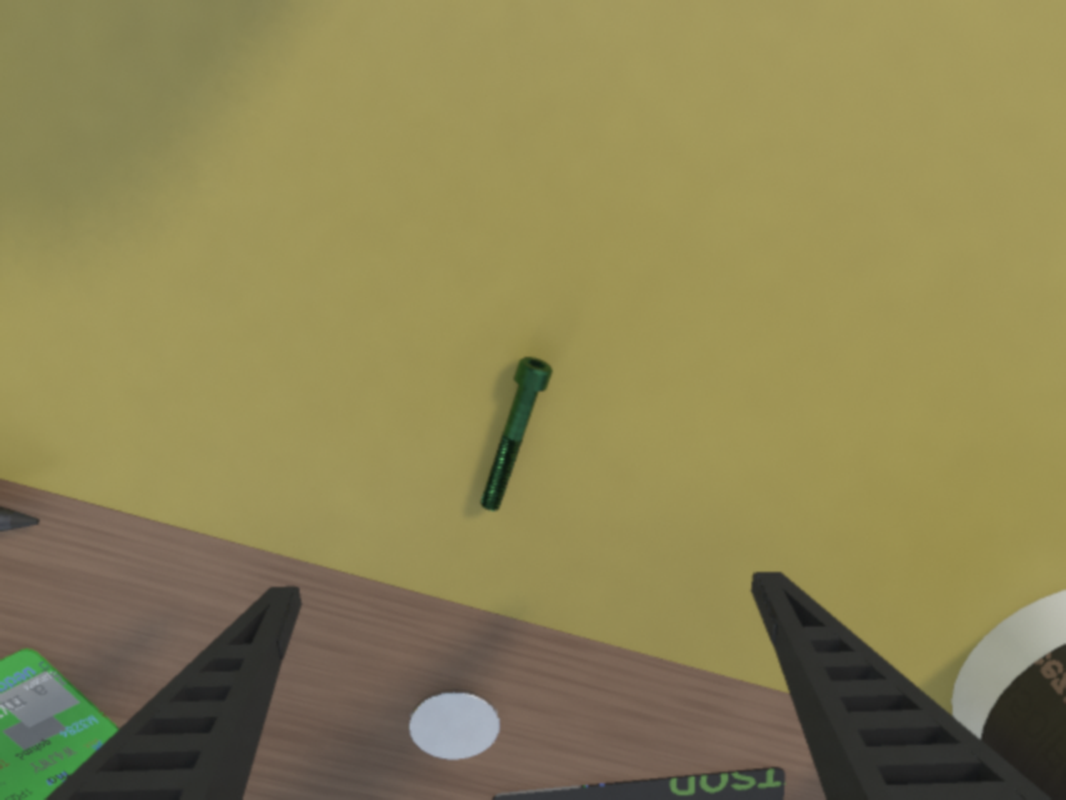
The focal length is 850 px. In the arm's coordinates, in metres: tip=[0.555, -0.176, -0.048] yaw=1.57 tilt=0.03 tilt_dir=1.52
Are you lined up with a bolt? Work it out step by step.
Bolt: pixel (515, 427)
Spot straight below the gripper: (517, 453)
Offset right in the picture ≈ 0.000 m
Offset up in the picture ≈ 0.011 m
Picture right, in the arm's axes = (cos(yaw), sin(yaw)) = (cos(1.57), sin(1.57)) = (0.001, 1.000)
Picture up, in the arm's axes = (-sin(yaw), cos(yaw)) = (-1.000, 0.001)
Move = offset right × picture right + offset up × picture up = 0.000 × (0.001, 1.000) + 0.011 × (-1.000, 0.001) = (-0.011, 0.000) m
New position = tip + move = (0.555, -0.176) + (-0.011, 0.000) = (0.544, -0.176) m
Distance to move = √((-0.011)² + 0.000²) = 0.011 m
Lined up (within 0.02 m)? 0.011 < 0.02, so yes
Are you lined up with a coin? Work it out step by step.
Coin: pixel (453, 724)
Spot straight below the gripper: (517, 453)
Offset right in the picture ≈ -0.019 m
Offset up in the picture ≈ -0.082 m
Picture right, in the arm's axes = (cos(yaw), sin(yaw)) = (cos(1.57), sin(1.57)) = (0.001, 1.000)
Picture up, in the arm's axes = (-sin(yaw), cos(yaw)) = (-1.000, 0.001)
Move = offset right × picture right + offset up × picture up = -0.019 × (0.001, 1.000) + (-0.082) × (-1.000, 0.001) = (0.082, -0.019) m
New position = tip + move = (0.555, -0.176) + (0.082, -0.019) = (0.637, -0.195) m
Distance to move = √(0.082² + (-0.019)²) = 0.084 m
Lined up (within 0.02 m)? 0.084 ≥ 0.02, so no
